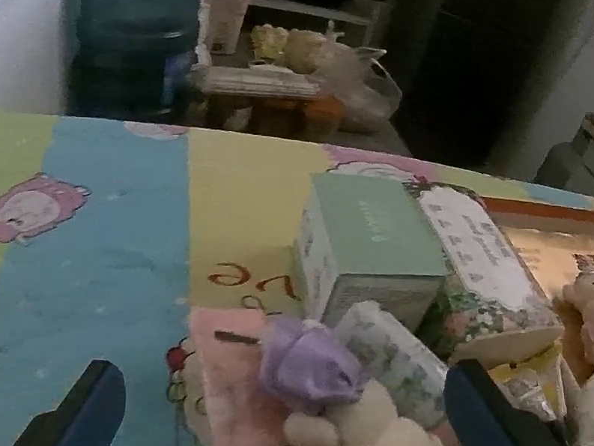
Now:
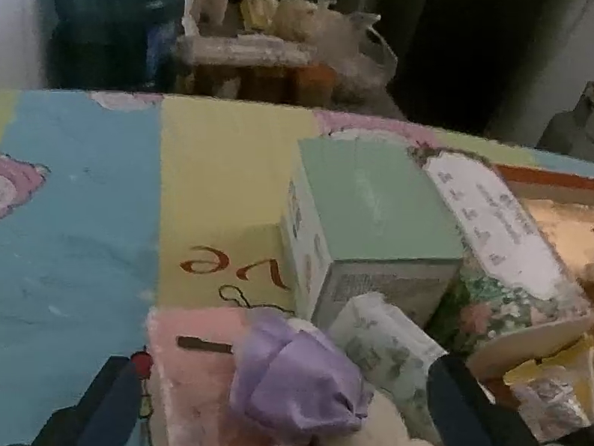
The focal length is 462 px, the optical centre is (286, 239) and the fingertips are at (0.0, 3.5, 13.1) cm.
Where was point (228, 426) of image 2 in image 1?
[255, 398]
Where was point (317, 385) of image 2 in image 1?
[326, 367]
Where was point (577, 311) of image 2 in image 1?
[545, 321]
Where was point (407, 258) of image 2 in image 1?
[400, 274]
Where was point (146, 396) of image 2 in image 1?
[180, 383]
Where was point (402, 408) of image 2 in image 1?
[393, 393]
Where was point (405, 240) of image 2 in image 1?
[399, 259]
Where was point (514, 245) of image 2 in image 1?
[491, 266]
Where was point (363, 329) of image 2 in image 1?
[362, 329]
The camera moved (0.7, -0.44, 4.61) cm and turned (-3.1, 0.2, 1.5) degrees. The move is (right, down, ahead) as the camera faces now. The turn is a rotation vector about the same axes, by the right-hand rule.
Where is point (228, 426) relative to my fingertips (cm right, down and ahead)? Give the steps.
Match in image 1: (255, 398)
Lens distortion: significant, but it mostly cancels in the depth
Corrected for the turn = (255, 398) rotated by (3.1, -0.2, -1.5) degrees = (258, 371)
Disparity in y = 371 - 426 = -55 px
Pixels from centre = 371 - 239 = 132 px
Depth = (focal length · move down - pixels from centre · move ahead) / disparity = (462 · (-0.44) - 132 · 4.61) / (-55) = (-203.28 - 608.52) / (-55) = -811.8 / (-55) = 14.8 cm
Right of the camera ≈ -2.0 cm
Down from the camera ≈ 6.4 cm
From the fingertips = (right, down, depth) - fingertips = (-2.0, 6.4, 14.8) - (0.0, 3.5, 13.1) = (-2.0, 2.9, 1.7) cm
Would the fingertips close on that exact spot? no
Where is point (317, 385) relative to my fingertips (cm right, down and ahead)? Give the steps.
Match in image 1: (326, 367)
Lens distortion: small
Corrected for the turn = (326, 367) rotated by (3.1, -0.2, -1.5) degrees = (327, 339)
Disparity in y = 339 - 385 = -46 px
Pixels from centre = 339 - 239 = 100 px
Depth = (focal length · move down - pixels from centre · move ahead) / disparity = (462 · (-0.44) - 100 · 4.61) / (-46) = (-203.28 - 461) / (-46) = -664.28 / (-46) = 14.4 cm
Right of the camera ≈ 1.0 cm
Down from the camera ≈ 4.7 cm
From the fingertips = (right, down, depth) - fingertips = (1.0, 4.7, 14.4) - (0.0, 3.5, 13.1) = (1.0, 1.2, 1.3) cm
Would the fingertips close on that exact spot? maybe
